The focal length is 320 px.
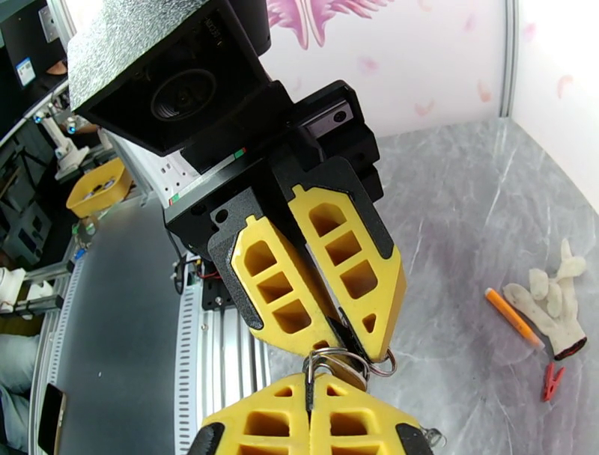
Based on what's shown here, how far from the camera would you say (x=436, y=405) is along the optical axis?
0.325 meters

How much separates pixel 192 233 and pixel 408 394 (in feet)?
1.145

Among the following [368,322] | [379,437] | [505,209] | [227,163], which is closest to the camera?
[379,437]

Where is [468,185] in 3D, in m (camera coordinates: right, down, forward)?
(0.317, -0.086, 0.561)

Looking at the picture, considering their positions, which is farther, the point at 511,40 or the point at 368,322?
the point at 511,40

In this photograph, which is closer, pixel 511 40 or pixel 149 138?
pixel 149 138

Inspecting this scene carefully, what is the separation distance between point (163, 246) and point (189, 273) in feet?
0.369

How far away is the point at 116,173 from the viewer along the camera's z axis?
86.5cm

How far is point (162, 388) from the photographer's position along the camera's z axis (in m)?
0.399

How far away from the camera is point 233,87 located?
2.88 inches

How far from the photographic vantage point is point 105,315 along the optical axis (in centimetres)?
51.2

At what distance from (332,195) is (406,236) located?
0.436 m

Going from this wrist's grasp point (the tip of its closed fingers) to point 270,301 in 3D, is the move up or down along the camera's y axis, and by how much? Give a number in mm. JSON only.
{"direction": "up", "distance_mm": 24}

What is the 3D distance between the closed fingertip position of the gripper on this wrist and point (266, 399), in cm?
2.2

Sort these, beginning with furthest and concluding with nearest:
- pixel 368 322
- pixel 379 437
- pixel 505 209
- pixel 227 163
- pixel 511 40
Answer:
pixel 511 40 > pixel 505 209 > pixel 227 163 > pixel 368 322 > pixel 379 437

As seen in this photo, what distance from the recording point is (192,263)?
0.559 m

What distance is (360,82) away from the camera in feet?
2.178

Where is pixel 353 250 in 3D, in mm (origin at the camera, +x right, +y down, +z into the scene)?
(16, 7, 108)

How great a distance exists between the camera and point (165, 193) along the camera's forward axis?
405 mm

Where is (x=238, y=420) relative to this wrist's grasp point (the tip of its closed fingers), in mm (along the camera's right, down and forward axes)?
(-19, -3, -26)

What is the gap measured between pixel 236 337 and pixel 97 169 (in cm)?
76.6

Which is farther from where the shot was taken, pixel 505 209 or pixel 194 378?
pixel 505 209

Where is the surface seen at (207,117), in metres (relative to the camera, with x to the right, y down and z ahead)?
(-0.027, -0.030, 0.078)

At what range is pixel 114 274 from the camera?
1.910ft

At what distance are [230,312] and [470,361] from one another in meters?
0.365

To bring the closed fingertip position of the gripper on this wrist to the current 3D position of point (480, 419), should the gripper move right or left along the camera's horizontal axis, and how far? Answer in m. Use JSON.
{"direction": "right", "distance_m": 0.217}

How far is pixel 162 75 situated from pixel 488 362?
0.450 m
